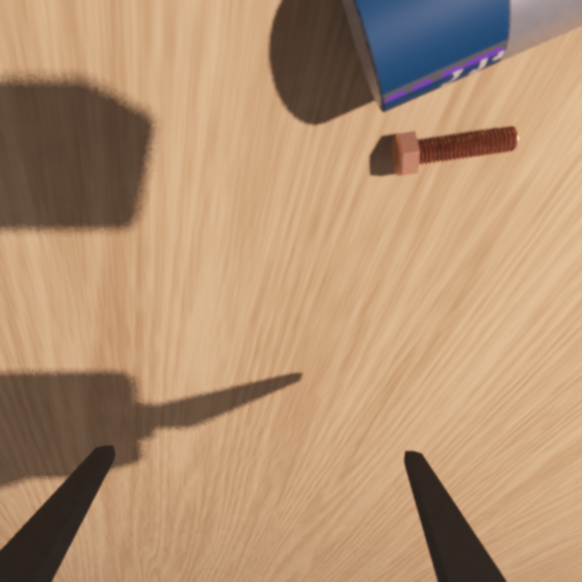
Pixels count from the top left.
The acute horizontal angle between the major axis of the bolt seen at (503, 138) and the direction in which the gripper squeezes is 8°.
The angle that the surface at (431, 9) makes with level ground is 14°.
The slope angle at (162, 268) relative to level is 0°.
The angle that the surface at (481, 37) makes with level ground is 18°.
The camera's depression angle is 47°.
